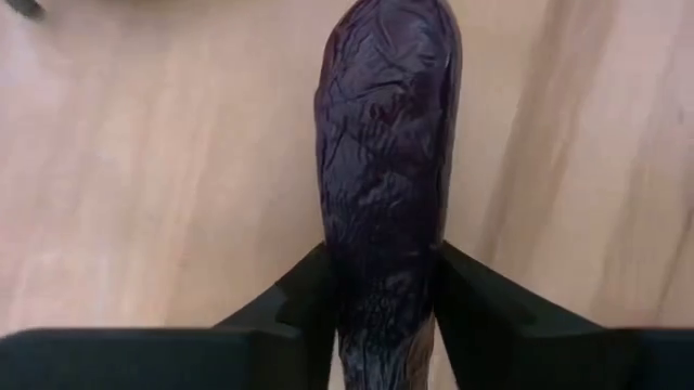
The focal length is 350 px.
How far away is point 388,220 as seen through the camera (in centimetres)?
8.1

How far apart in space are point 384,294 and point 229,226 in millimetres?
56

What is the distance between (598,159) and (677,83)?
3.8cm

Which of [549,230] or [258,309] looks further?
[549,230]

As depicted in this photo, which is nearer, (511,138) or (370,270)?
(370,270)

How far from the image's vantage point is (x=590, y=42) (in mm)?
118

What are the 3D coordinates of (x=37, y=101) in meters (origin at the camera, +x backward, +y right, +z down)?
(-0.108, -0.097, -0.030)

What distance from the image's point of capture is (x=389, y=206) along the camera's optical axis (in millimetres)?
80

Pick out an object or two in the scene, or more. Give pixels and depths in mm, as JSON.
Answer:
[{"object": "purple eggplant", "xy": [386, 163], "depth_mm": 78}]

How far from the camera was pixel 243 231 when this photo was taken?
11.3 cm

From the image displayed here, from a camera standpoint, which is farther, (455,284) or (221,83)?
(221,83)

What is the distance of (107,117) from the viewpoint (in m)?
0.11

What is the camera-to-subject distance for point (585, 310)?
120 mm

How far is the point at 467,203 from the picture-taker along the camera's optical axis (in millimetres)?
117

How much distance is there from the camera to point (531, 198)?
118 millimetres

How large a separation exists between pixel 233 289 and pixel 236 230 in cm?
1.9

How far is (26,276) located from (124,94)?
6.5cm

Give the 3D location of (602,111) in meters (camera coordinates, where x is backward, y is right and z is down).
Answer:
(-0.119, 0.087, -0.030)
